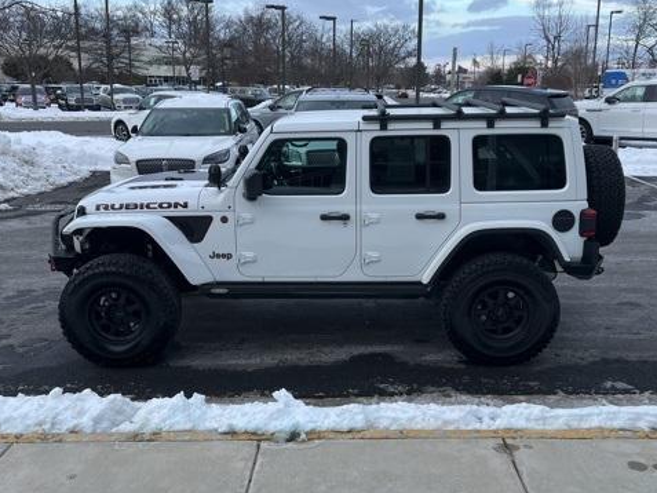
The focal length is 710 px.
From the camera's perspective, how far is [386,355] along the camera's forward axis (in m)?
5.33

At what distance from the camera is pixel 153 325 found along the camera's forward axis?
5.04 meters

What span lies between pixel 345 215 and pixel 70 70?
6380 centimetres

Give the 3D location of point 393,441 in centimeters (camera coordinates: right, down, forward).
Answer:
(35, 105, 385)

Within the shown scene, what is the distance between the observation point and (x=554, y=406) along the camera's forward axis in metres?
4.44

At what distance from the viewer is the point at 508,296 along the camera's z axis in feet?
16.2

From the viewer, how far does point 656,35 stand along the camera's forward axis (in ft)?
135

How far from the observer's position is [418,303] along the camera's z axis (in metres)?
6.60

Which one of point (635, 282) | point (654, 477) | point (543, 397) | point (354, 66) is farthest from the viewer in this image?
point (354, 66)

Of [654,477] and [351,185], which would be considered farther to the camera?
[351,185]

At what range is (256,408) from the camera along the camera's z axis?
13.9 ft

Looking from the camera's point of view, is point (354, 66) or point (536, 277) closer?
point (536, 277)

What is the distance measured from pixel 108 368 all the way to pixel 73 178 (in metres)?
11.1

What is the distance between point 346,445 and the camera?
150 inches

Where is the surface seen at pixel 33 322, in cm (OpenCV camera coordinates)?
(-253, 66, 624)

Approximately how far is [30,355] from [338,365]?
234cm

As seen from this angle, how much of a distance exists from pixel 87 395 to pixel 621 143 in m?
17.8

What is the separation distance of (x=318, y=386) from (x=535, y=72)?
3194cm

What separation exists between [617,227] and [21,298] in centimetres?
544

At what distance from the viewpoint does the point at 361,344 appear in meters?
5.55

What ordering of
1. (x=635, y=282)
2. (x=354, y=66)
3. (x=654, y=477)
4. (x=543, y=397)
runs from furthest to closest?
(x=354, y=66)
(x=635, y=282)
(x=543, y=397)
(x=654, y=477)

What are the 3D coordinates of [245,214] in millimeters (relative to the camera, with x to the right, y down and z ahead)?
(-578, -228, 5019)

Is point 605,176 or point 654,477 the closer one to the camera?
point 654,477
